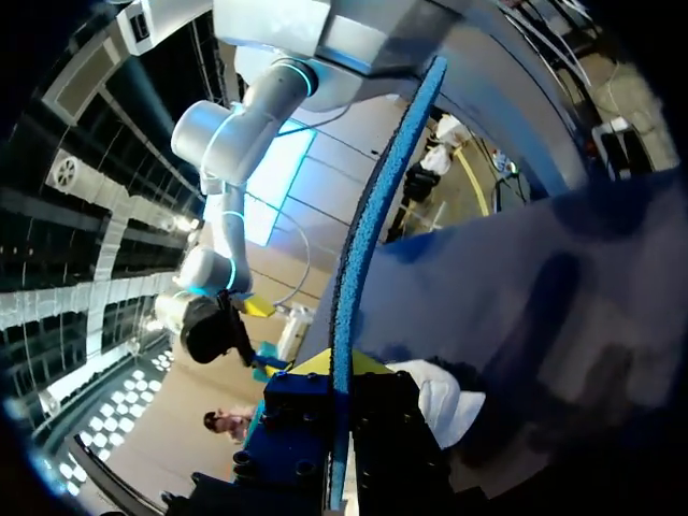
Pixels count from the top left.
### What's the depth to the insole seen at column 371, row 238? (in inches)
Maybe 2.7 in.

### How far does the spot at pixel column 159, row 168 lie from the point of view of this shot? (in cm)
Roughly 341.5 cm from the viewpoint.

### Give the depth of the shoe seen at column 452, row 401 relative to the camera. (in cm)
That's 18.6 cm.

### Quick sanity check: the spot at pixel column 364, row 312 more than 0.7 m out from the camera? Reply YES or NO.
NO

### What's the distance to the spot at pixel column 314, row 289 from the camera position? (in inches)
It's roughly 91.3 in from the lens.

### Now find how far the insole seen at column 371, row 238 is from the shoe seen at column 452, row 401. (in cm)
I'd say 21.9 cm.

